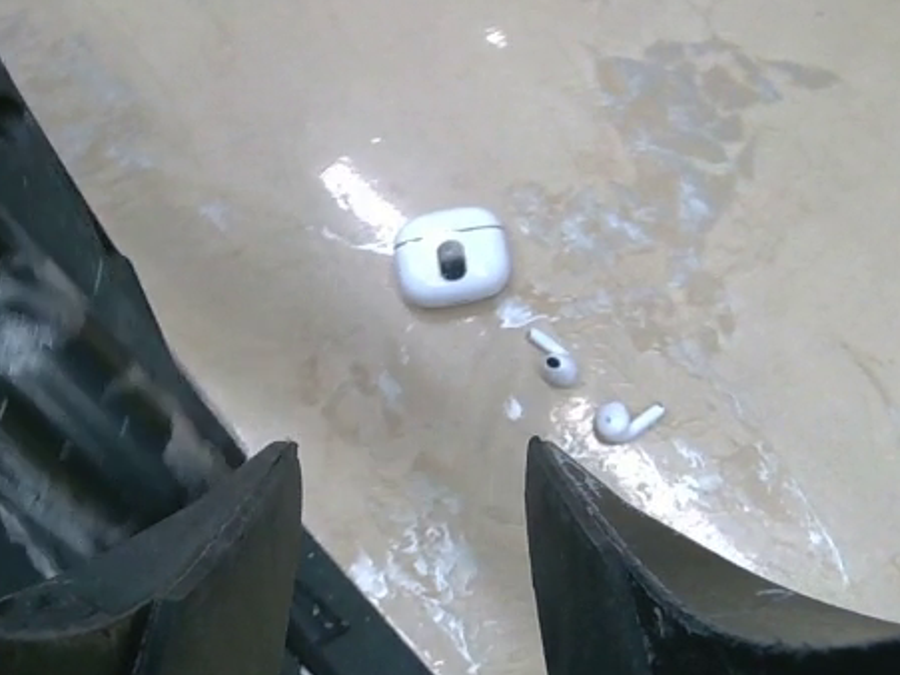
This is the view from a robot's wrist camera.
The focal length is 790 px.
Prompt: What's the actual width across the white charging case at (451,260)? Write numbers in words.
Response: Five centimetres

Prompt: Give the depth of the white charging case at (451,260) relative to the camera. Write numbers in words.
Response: Thirty-six centimetres

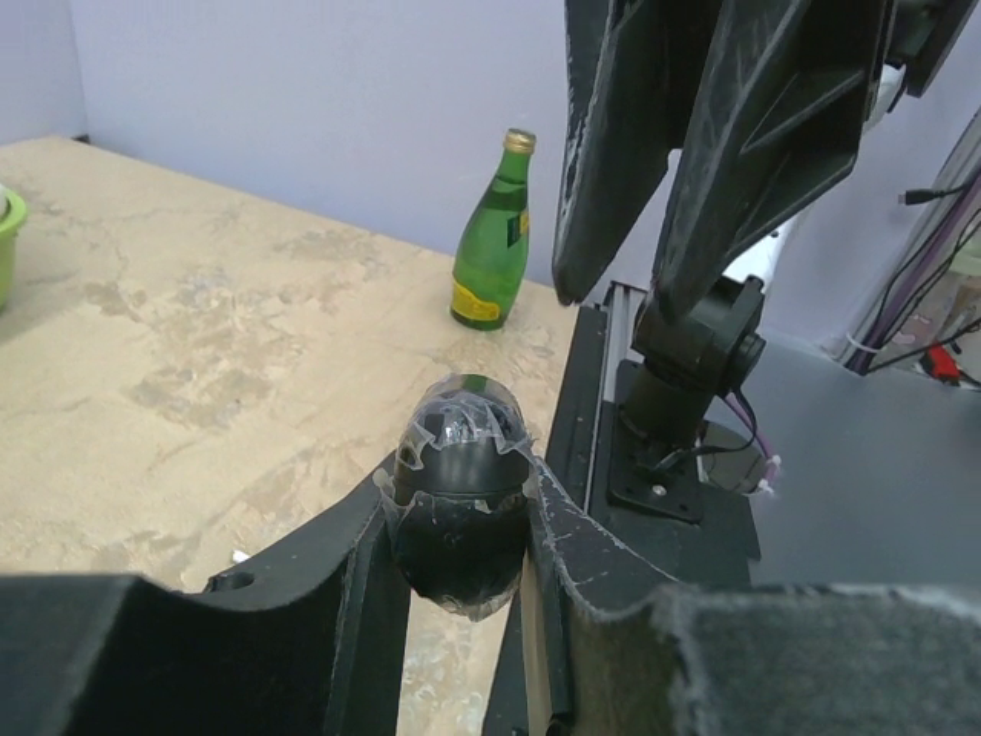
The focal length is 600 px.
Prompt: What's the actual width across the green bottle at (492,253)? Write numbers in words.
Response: Six centimetres

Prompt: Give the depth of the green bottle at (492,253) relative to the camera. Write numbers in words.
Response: Fifty-five centimetres

